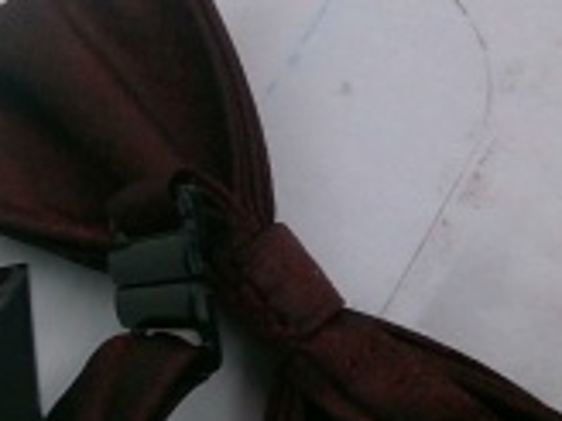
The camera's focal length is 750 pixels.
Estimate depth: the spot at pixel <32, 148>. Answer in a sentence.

The distance from the camera to the spot at pixel <32, 148> comes out to 4.0 inches.

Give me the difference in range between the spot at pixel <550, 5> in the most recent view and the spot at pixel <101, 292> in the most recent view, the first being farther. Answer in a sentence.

The offset in depth of the spot at pixel <550, 5> in the most recent view relative to the spot at pixel <101, 292> in the most recent view is 1.1 inches.

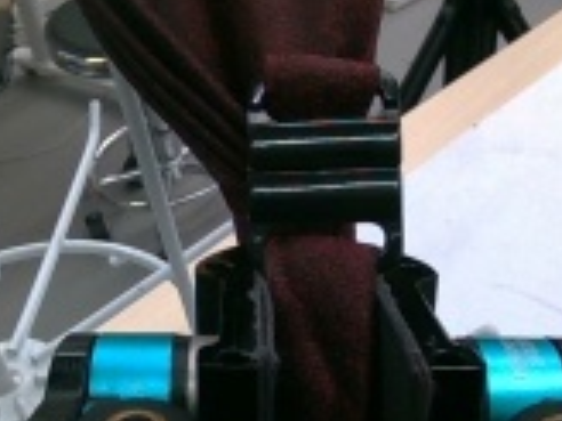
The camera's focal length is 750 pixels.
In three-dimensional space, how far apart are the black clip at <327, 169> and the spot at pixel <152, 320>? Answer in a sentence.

Measured point to point, the black clip at <327, 169> and the spot at pixel <152, 320> are 15.3 inches apart.

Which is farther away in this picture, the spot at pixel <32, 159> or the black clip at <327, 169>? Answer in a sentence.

Between the spot at pixel <32, 159> and the black clip at <327, 169>, the one lying at greater depth is the spot at pixel <32, 159>.

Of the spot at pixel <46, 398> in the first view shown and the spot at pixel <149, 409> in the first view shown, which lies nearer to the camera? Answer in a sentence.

Depth-wise, of the spot at pixel <46, 398> in the first view shown and the spot at pixel <149, 409> in the first view shown, the nearer is the spot at pixel <149, 409> in the first view shown.

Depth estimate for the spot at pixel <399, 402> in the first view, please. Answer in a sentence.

The estimated depth of the spot at pixel <399, 402> in the first view from the camera is 3.5 inches.

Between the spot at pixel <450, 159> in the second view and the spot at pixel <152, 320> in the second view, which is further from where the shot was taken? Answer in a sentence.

Comparing the spot at pixel <450, 159> in the second view and the spot at pixel <152, 320> in the second view, the more distant object is the spot at pixel <450, 159> in the second view.

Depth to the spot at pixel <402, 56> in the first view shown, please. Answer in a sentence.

The distance from the camera to the spot at pixel <402, 56> in the first view shown is 5.5 inches.

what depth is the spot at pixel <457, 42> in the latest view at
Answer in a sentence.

From where the picture was taken, the spot at pixel <457, 42> in the latest view is about 63.8 inches away.

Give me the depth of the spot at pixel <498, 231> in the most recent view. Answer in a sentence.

The photo places the spot at pixel <498, 231> in the most recent view at a depth of 19.4 inches.

